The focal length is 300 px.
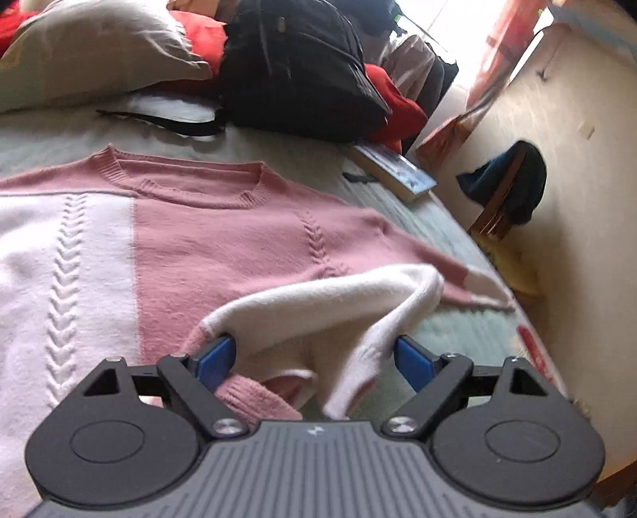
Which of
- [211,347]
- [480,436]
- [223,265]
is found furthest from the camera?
[223,265]

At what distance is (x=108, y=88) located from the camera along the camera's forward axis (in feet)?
1.070

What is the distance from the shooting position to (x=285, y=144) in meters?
0.503

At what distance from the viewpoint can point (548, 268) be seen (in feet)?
3.937

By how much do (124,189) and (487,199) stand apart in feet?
4.271

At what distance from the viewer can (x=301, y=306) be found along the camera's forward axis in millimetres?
151

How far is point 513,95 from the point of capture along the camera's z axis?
131.6cm

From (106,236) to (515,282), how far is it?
130.8 centimetres

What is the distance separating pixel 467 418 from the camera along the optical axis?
57 millimetres

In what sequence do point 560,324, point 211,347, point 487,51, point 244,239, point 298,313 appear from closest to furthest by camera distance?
point 211,347, point 298,313, point 244,239, point 560,324, point 487,51

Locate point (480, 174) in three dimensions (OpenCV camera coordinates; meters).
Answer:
(0.716, -0.408, 1.101)

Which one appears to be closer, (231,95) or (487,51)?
(231,95)

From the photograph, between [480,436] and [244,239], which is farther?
[244,239]

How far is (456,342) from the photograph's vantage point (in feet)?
1.088

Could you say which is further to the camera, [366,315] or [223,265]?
[223,265]

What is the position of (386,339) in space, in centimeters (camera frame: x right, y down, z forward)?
(3.9, 3.9, 15.7)

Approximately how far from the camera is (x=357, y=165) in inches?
24.78

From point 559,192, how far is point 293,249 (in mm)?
1623

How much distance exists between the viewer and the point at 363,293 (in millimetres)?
164

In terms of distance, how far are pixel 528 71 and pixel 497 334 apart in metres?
1.876

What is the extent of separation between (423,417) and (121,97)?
0.564 metres

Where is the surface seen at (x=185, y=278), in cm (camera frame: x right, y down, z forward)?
(-9.6, 0.8, 20.6)

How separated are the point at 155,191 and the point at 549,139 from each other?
1852 mm
